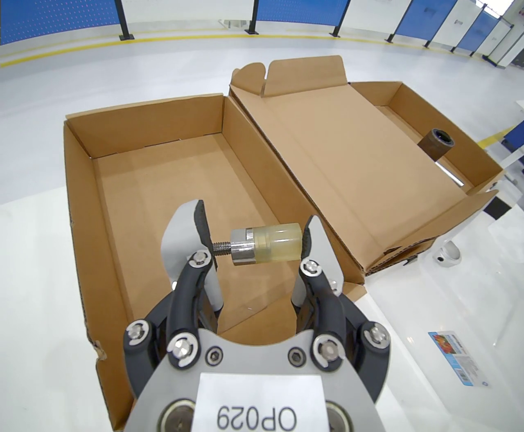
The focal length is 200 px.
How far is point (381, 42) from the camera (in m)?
2.903
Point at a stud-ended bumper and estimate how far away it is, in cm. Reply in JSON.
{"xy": [268, 245], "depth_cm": 13.3}
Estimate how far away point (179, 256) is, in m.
0.098
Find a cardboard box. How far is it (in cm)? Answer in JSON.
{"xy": [77, 229], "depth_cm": 16.4}
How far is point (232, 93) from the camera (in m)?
0.285
